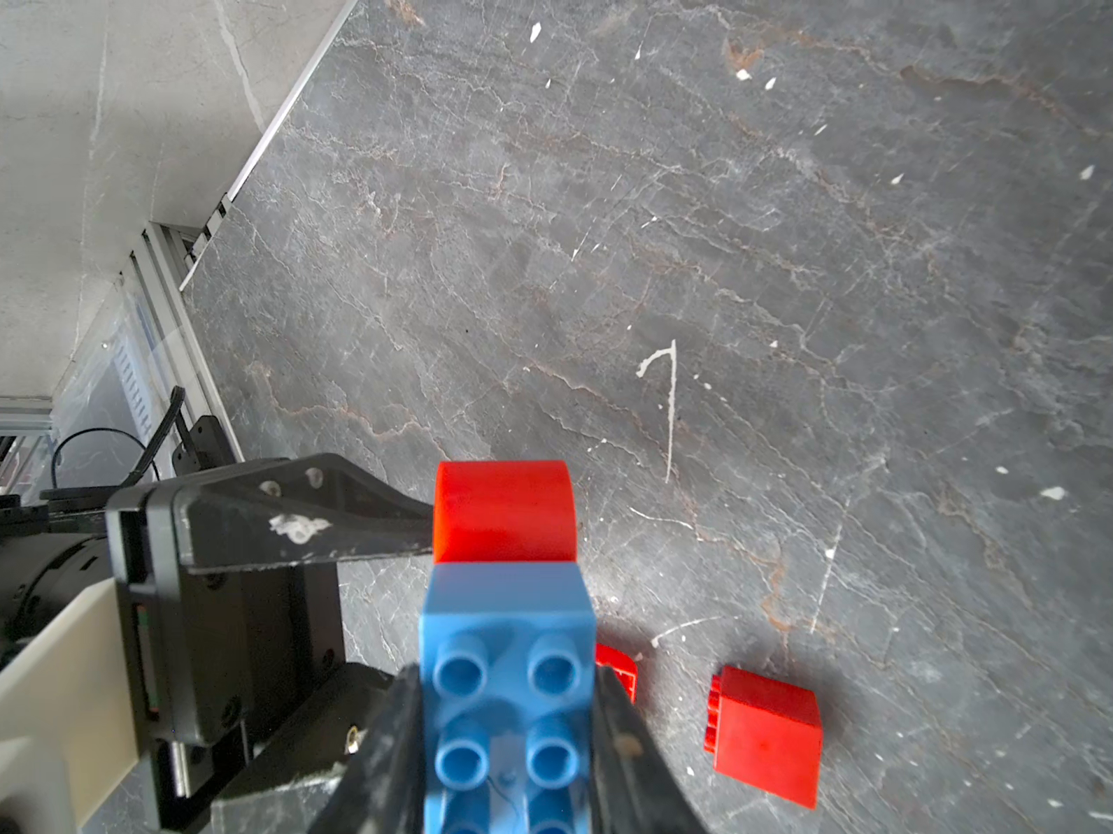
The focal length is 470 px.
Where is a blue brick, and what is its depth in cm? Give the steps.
Pixel: (509, 619)
Endpoints: (424, 700), (591, 700)
Apparent size = 591 - 424 = 167 px
True size ≈ 2.9 cm
Depth = focal length * true size / apparent size = 470 * 2.9 / 167 = 8.2 cm
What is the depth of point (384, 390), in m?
0.335
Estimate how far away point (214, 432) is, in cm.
41.8
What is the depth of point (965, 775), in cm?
19.1
